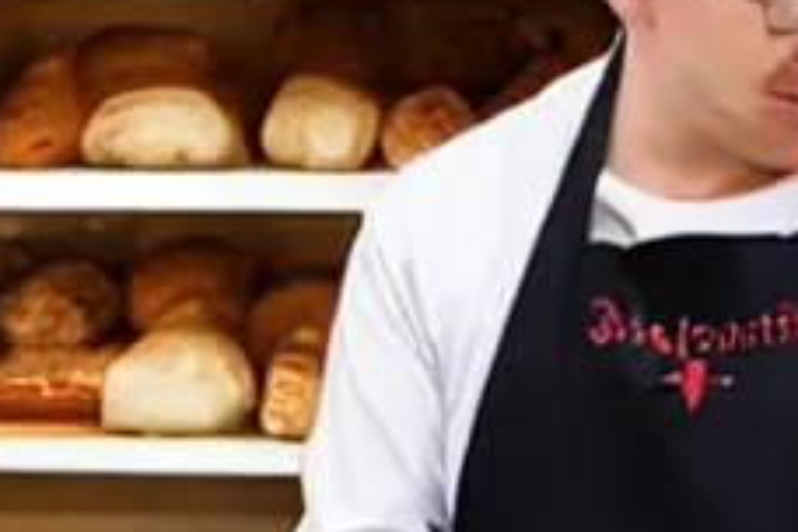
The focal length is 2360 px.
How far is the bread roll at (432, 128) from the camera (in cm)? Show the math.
Endpoints: (380, 157), (468, 102)
Actual size ~ 10.6 cm
Size in the image = sqrt((468 - 380)**2 + (157 - 102)**2) = 104 px
Depth = focal length * actual size / size in the image = 2360 * 10.6 / 104 = 240.5 cm
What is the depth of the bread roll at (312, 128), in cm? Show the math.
Endpoints: (261, 122), (381, 121)
Actual size ~ 12.1 cm
Size in the image = sqrt((381 - 261)**2 + (122 - 121)**2) = 120 px
Depth = focal length * actual size / size in the image = 2360 * 12.1 / 120 = 238.0 cm
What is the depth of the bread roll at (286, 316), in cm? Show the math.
Endpoints: (246, 320), (332, 320)
Actual size ~ 9.3 cm
Size in the image = 332 - 246 = 86 px
Depth = focal length * actual size / size in the image = 2360 * 9.3 / 86 = 255.2 cm
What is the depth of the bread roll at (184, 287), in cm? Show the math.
Endpoints: (126, 287), (253, 287)
Actual size ~ 13.8 cm
Size in the image = 253 - 126 = 127 px
Depth = focal length * actual size / size in the image = 2360 * 13.8 / 127 = 256.4 cm
